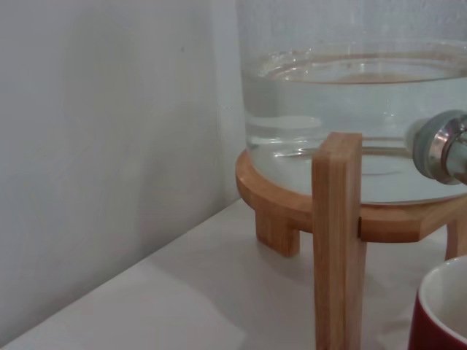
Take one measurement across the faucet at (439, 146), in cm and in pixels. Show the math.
Real span ≈ 3.0 cm
Edge pixels: (439, 114), (439, 181)
Span in the image = 181 − 114 = 67 px
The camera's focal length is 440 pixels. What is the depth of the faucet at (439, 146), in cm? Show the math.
Depth = focal length × real span ÷ span in the image = 440 × 3.0 ÷ 67 = 19.7 cm
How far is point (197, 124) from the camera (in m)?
0.40
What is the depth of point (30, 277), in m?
0.31
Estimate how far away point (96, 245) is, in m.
0.35
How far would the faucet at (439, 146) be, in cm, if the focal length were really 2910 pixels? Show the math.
Depth = focal length × real span ÷ span in the image = 2910 × 3.0 ÷ 67 = 130.3 cm
